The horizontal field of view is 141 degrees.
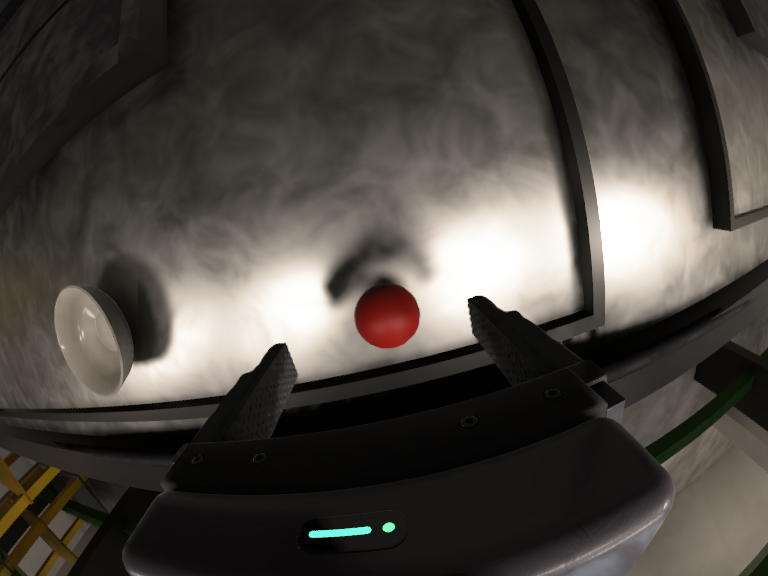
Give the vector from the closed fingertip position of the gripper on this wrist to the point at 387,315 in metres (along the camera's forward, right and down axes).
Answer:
(0.028, 0.005, -0.012)

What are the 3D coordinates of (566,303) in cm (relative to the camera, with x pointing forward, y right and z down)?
(26.2, 17.3, 1.5)

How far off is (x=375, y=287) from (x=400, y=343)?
44mm

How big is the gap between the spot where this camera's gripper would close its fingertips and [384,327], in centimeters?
3.0

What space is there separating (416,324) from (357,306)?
0.045m

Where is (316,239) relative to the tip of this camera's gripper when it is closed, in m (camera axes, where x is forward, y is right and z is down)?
(0.062, -0.051, -0.069)

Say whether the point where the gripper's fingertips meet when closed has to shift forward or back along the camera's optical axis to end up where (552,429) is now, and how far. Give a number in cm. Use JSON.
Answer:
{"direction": "back", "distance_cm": 13.1}

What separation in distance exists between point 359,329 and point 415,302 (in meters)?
0.045

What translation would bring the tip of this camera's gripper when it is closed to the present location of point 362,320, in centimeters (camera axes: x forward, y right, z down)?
(3.6, -1.2, -0.8)

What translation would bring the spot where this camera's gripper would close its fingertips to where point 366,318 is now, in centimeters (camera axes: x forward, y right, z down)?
(3.3, -0.9, -0.9)

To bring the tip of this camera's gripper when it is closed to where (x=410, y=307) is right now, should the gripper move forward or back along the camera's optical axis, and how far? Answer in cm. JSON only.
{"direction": "forward", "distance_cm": 3.6}

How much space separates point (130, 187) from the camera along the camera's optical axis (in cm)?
22.6

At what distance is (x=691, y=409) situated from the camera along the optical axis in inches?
56.00

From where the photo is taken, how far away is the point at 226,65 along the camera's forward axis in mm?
204

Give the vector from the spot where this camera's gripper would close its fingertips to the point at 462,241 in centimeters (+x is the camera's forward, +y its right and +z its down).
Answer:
(6.4, 6.7, -6.8)

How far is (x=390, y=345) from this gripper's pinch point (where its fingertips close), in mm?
42

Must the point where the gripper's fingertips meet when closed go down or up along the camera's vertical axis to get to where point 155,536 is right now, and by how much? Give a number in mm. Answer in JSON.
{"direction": "down", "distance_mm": 21}

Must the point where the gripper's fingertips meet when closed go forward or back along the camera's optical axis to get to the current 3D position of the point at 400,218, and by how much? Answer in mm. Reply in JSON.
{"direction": "forward", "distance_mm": 59}

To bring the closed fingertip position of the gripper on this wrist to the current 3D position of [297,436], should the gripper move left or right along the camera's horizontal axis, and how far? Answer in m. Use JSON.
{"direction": "left", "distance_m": 0.019}

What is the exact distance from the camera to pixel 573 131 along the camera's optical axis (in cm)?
20.9
